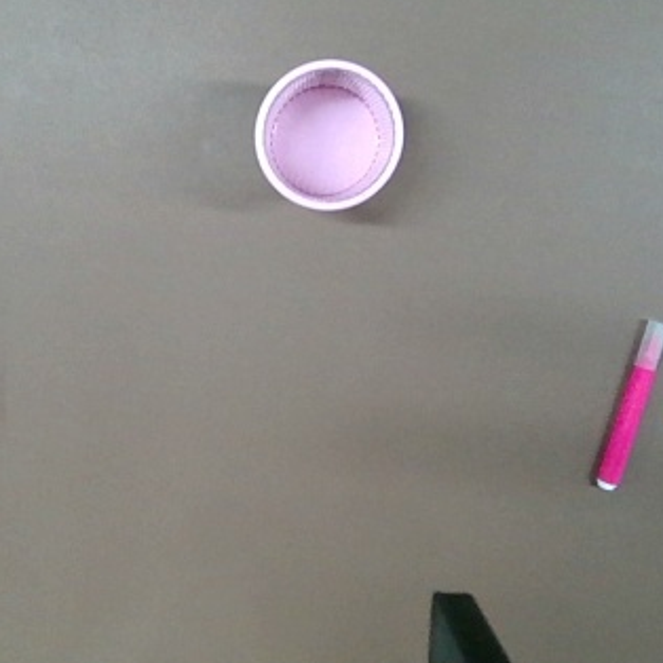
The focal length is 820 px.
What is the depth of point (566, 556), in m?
0.638
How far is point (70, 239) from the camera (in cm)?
61.9
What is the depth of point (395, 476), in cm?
63.6
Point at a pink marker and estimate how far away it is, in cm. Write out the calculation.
Location: (617, 455)
Edge pixels: (604, 489), (660, 321)
Apparent size = √((660 − 604)² + (489 − 321)²) = 177 px
Actual size ≈ 13.3 cm
Distance = focal length × actual size ÷ apparent size = 820 × 13.3 ÷ 177 = 61.6 cm
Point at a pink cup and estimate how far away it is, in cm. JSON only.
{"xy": [330, 121], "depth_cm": 57.7}
